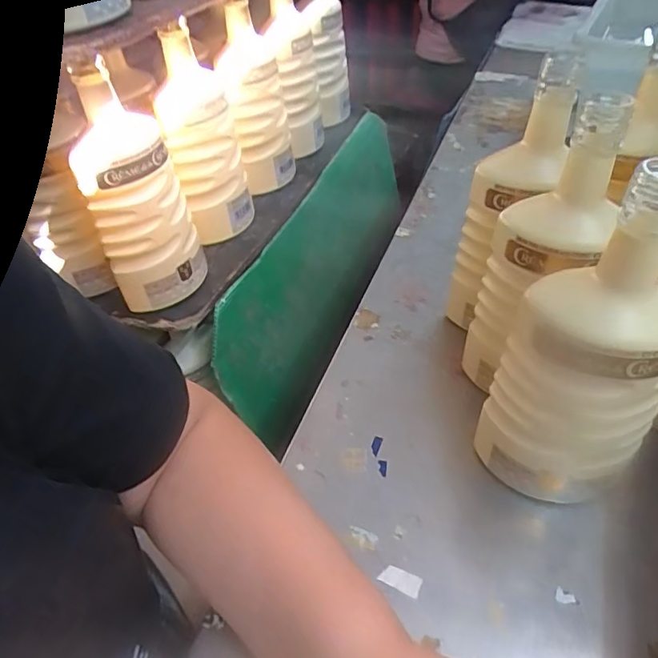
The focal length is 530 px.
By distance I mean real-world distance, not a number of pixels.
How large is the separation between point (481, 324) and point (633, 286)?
0.557 feet

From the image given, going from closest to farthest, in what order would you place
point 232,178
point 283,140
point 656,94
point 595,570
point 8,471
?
point 8,471 → point 595,570 → point 656,94 → point 232,178 → point 283,140

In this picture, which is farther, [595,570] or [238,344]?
[238,344]

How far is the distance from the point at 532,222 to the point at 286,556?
0.281 m

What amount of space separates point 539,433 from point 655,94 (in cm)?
33.0

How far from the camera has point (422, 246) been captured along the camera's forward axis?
2.117ft

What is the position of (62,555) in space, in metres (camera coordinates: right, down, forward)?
(-0.124, 0.105, 0.245)

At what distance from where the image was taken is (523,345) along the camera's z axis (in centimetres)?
34.7

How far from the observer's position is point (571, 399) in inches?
13.29

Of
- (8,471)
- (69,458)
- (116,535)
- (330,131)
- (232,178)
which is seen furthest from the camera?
(330,131)

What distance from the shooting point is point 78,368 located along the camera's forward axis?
25.9 centimetres

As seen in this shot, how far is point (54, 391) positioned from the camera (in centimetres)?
24.7

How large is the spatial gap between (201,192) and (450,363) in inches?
12.60

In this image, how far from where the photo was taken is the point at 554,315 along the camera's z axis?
320mm

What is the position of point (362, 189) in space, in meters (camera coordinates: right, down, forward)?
(0.053, -0.221, 0.835)

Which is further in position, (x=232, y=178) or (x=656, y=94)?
(x=232, y=178)

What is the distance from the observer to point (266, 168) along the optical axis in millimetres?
670

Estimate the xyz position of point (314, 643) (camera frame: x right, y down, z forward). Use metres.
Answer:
(-0.006, 0.136, 0.227)

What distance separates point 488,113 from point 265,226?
1.356ft

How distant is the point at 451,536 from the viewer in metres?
0.390

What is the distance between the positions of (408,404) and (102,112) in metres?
0.358

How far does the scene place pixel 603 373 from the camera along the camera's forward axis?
0.313 meters
